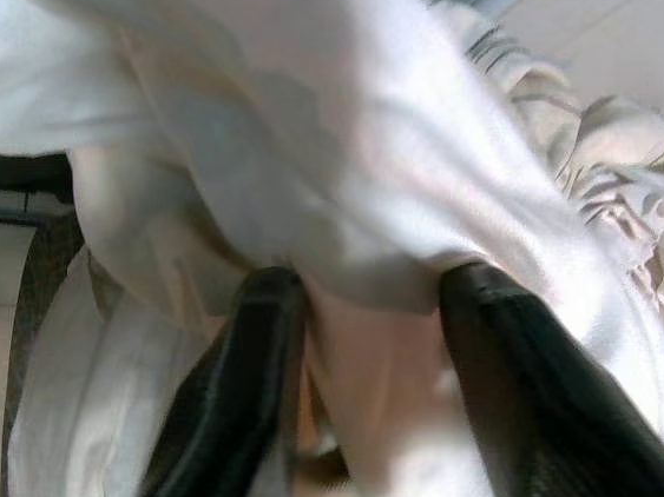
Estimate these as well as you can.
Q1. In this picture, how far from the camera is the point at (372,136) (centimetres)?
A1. 8.7 centimeters

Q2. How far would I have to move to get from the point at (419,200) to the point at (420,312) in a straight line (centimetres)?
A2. 2.3 centimeters

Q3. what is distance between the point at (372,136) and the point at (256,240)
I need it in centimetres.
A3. 3.5 centimeters

